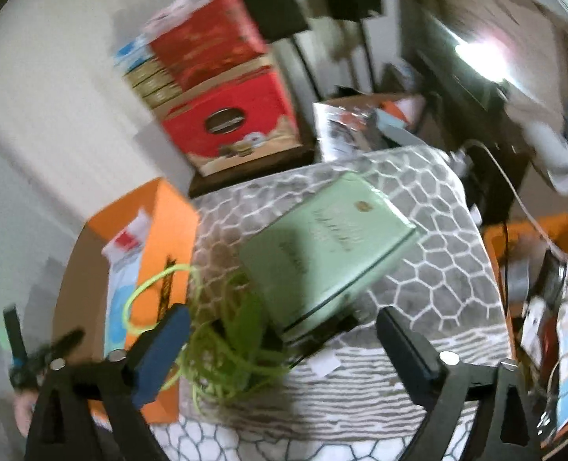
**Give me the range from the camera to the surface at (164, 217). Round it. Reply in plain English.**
Measured from the camera, the surface at (164, 217) is 10 in away.

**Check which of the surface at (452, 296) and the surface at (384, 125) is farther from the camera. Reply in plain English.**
When the surface at (452, 296) and the surface at (384, 125) are compared by camera distance, the farther is the surface at (384, 125).

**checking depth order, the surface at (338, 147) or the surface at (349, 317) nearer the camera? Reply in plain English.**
Of the two, the surface at (338, 147) and the surface at (349, 317), the one nearest the camera is the surface at (349, 317).

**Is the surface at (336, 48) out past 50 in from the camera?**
nope

